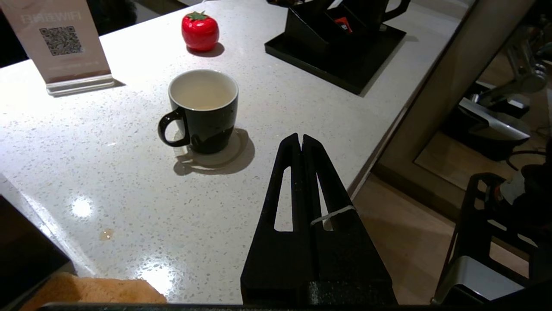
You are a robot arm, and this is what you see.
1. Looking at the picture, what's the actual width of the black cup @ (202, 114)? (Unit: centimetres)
8.5 cm, roughly.
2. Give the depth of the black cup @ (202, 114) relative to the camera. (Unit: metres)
Roughly 0.348 m from the viewpoint.
